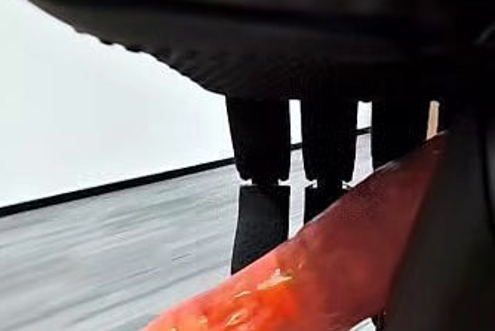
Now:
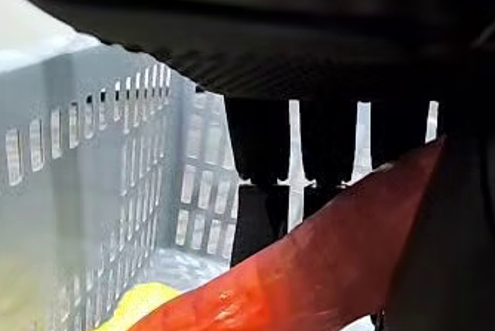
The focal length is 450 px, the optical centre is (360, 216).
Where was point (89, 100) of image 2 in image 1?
hidden
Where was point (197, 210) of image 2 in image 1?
hidden
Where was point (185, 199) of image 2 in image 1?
hidden
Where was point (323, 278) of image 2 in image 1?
moved
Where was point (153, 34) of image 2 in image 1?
on the gripper
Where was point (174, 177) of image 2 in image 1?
hidden
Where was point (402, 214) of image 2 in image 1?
on the gripper
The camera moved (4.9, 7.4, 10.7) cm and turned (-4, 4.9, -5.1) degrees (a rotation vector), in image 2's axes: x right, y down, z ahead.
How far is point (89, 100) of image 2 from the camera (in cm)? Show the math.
In image 1: hidden, so can't triangulate
Depth ≈ 21.2 cm
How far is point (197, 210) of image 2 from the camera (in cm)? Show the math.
In image 1: hidden, so can't triangulate
Depth ≈ 38.3 cm
